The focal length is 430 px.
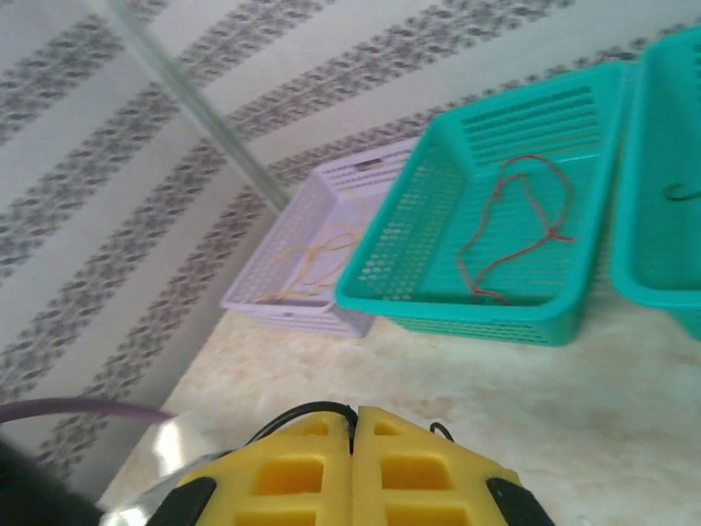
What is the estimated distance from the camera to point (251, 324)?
75.0 centimetres

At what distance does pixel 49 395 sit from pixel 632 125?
856 mm

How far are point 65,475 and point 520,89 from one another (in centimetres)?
89.0

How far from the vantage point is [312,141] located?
0.84 m

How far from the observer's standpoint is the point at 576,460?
33.6 centimetres

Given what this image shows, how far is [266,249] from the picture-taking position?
2.455ft

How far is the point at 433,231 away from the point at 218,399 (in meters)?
0.41

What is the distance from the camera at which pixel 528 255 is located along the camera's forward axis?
1.628 ft

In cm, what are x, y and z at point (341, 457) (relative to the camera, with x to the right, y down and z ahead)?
(-0.2, 3.1, 7.0)

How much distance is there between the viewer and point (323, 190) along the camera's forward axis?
848 millimetres

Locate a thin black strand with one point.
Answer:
[319, 406]

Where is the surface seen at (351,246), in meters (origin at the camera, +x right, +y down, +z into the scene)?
(0.000, -0.037, 0.731)

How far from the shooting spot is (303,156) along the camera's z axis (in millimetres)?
878

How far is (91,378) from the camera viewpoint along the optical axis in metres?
0.72

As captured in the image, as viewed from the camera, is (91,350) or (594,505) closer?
(594,505)

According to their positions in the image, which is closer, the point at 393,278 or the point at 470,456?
the point at 470,456

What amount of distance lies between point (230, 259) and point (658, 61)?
776 mm

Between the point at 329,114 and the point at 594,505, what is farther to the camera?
the point at 329,114
